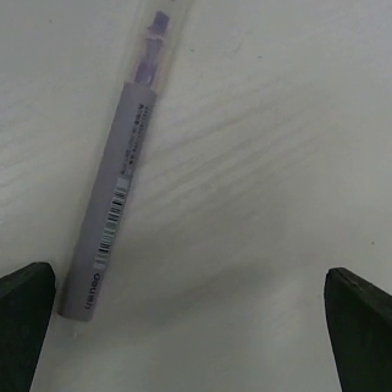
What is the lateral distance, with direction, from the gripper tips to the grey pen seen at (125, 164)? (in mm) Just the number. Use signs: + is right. -19
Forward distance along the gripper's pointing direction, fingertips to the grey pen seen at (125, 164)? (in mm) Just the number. 25
